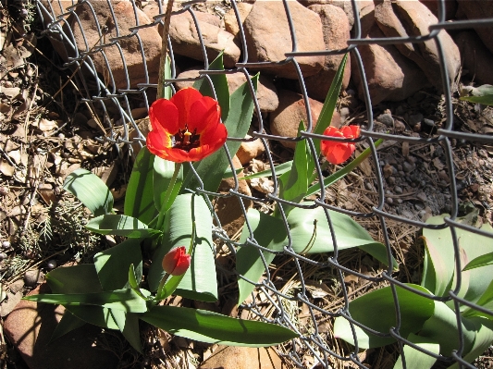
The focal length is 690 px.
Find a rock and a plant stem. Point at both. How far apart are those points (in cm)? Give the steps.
Rock: pixel (237, 81), depth ~ 101.2 cm
Plant stem: pixel (167, 196), depth ~ 74.9 cm
Gap across the image ~ 17.9 cm
Depth gap = 101.2 - 74.9 = 26.3 cm
Distance = sqrt(gap across the image**2 + depth gap**2) = sqrt(17.9**2 + 26.3**2) = 31.8 cm
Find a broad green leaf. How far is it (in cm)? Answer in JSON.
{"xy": [216, 326], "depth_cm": 72.7}
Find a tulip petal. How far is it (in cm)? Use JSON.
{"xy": [185, 104], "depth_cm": 69.6}
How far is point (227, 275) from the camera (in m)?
0.907
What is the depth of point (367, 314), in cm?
80.7
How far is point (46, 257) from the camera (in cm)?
85.8
